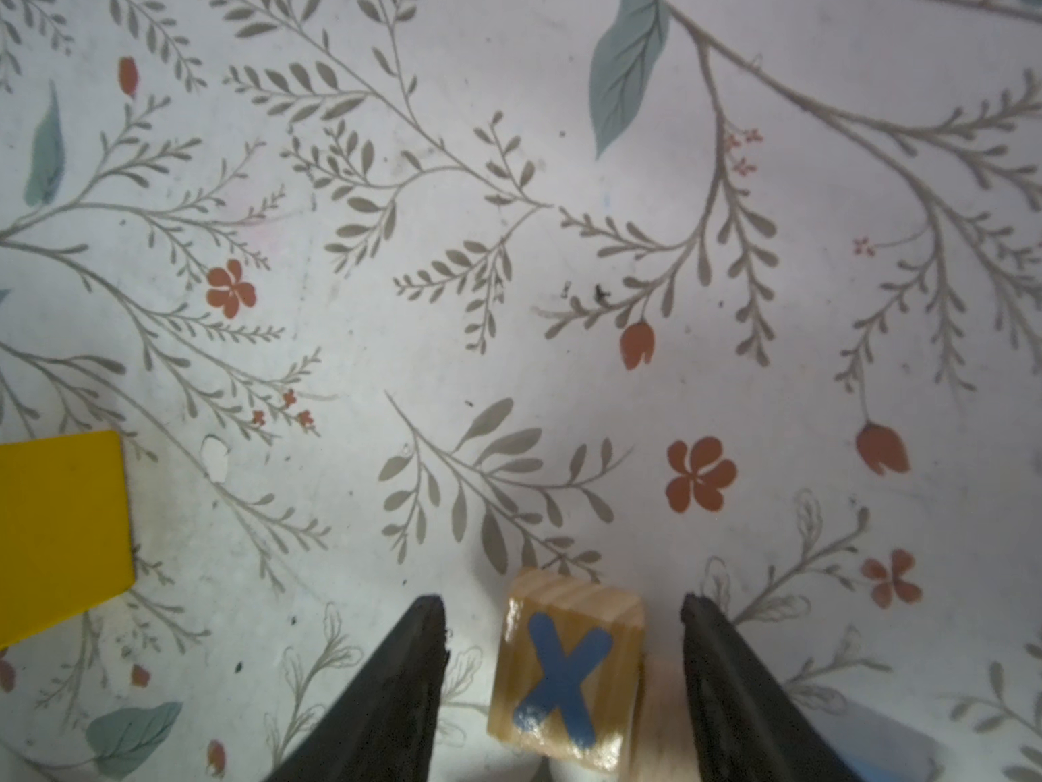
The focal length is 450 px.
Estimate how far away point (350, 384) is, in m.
0.12
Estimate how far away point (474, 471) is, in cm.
11.1
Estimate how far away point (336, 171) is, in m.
0.12
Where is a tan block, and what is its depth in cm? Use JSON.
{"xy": [588, 611], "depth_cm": 9.6}
